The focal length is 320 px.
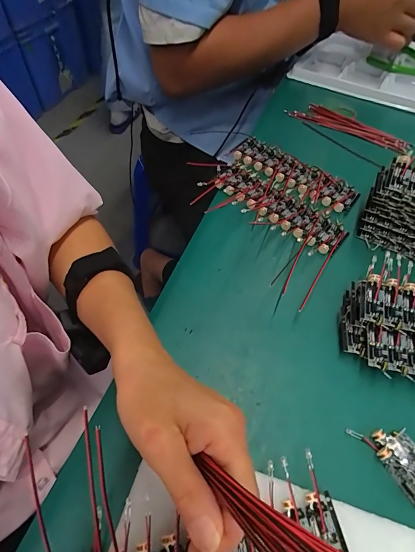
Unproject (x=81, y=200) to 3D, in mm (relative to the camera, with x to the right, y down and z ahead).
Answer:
(-110, -66, 283)

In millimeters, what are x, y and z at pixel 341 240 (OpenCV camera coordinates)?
(144, -38, 346)

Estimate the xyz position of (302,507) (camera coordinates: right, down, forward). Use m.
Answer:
(0.062, 0.151, 0.210)

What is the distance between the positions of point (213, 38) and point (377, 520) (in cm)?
56.9

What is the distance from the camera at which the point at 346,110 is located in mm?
489

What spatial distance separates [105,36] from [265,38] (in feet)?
4.824

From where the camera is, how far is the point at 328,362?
276 mm

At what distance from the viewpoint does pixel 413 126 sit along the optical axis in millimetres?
505

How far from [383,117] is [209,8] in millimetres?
310

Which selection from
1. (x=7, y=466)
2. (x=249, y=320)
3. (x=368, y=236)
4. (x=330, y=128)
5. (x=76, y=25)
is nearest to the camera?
(x=7, y=466)

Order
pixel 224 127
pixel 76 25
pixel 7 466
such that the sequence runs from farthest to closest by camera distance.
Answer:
pixel 76 25, pixel 224 127, pixel 7 466

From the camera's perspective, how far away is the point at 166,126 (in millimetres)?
647

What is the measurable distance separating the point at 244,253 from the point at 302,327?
0.092 meters

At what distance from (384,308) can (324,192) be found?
16.8 centimetres

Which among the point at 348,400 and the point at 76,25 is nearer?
the point at 348,400

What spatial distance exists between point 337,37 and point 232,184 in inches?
17.97

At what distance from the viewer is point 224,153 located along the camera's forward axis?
2.081ft

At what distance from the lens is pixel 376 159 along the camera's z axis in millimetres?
420

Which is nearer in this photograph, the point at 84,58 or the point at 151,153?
the point at 151,153

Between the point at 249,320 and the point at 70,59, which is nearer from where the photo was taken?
the point at 249,320

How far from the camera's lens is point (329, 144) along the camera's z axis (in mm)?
453

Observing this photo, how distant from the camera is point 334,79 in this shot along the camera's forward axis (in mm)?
515

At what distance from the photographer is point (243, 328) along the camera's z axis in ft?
0.967
